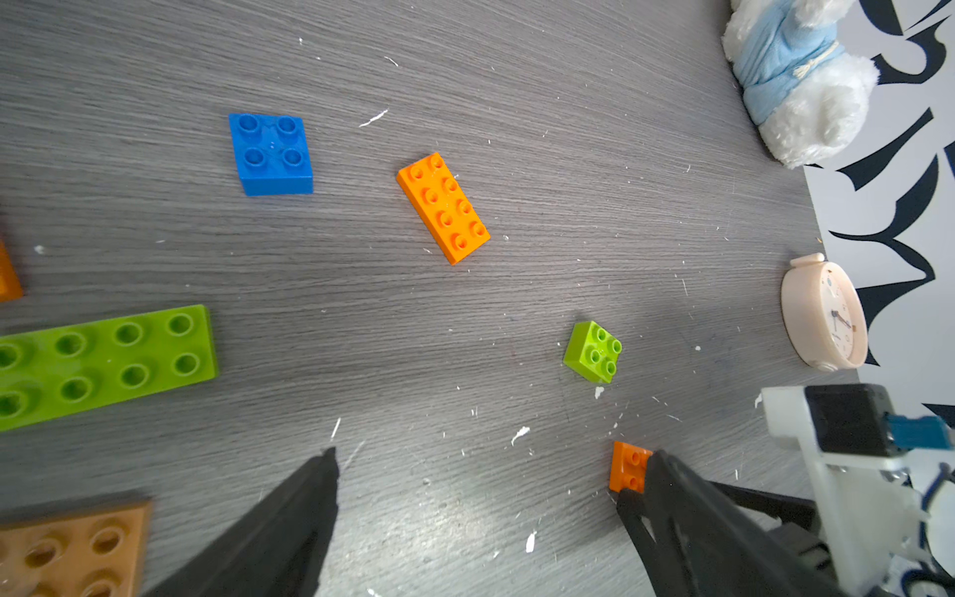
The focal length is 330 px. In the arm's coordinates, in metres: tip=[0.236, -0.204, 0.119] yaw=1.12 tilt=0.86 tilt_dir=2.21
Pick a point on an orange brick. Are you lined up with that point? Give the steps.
Orange brick: at (429, 185)
Going straight down, the gripper lands at: (396, 432)
Offset right in the picture ≈ 0.008 m
Offset up in the picture ≈ 0.139 m
Picture right, in the arm's axes = (cos(yaw), sin(yaw)) = (cos(1.12), sin(1.12)) = (0.436, 0.900)
Picture up, in the arm's axes = (-sin(yaw), cos(yaw)) = (-0.900, 0.436)
Move = offset right × picture right + offset up × picture up = 0.008 × (0.436, 0.900) + 0.139 × (-0.900, 0.436) = (-0.122, 0.068) m
Goal = tip + move = (0.236, -0.204) + (-0.122, 0.068) = (0.114, -0.136) m
Length of the move = √((-0.122)² + 0.068²) = 0.140 m
Lined up (within 0.02 m)? 0.140 ≥ 0.02, so no
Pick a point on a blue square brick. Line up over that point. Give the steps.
Blue square brick: at (270, 146)
Going straight down, the gripper lands at: (396, 432)
Offset right in the picture ≈ -0.077 m
Offset up in the picture ≈ 0.131 m
Picture right, in the arm's axes = (cos(yaw), sin(yaw)) = (cos(1.12), sin(1.12)) = (0.436, 0.900)
Picture up, in the arm's axes = (-sin(yaw), cos(yaw)) = (-0.900, 0.436)
Move = offset right × picture right + offset up × picture up = -0.077 × (0.436, 0.900) + 0.131 × (-0.900, 0.436) = (-0.151, -0.012) m
Goal = tip + move = (0.236, -0.204) + (-0.151, -0.012) = (0.085, -0.216) m
Length of the move = √((-0.151)² + (-0.012)²) = 0.151 m
Lined up before the move (within 0.02 m)? 0.151 ≥ 0.02, so no
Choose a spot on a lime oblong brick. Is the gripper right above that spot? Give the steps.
Lime oblong brick: at (94, 353)
Going straight down, the gripper lands at: (396, 432)
Offset right in the picture ≈ -0.123 m
Offset up in the picture ≈ 0.035 m
Picture right, in the arm's axes = (cos(yaw), sin(yaw)) = (cos(1.12), sin(1.12)) = (0.436, 0.900)
Picture up, in the arm's axes = (-sin(yaw), cos(yaw)) = (-0.900, 0.436)
Move = offset right × picture right + offset up × picture up = -0.123 × (0.436, 0.900) + 0.035 × (-0.900, 0.436) = (-0.085, -0.095) m
Goal = tip + move = (0.236, -0.204) + (-0.085, -0.095) = (0.151, -0.299) m
Length of the move = √((-0.085)² + (-0.095)²) = 0.127 m
Lined up (within 0.02 m)? 0.127 ≥ 0.02, so no
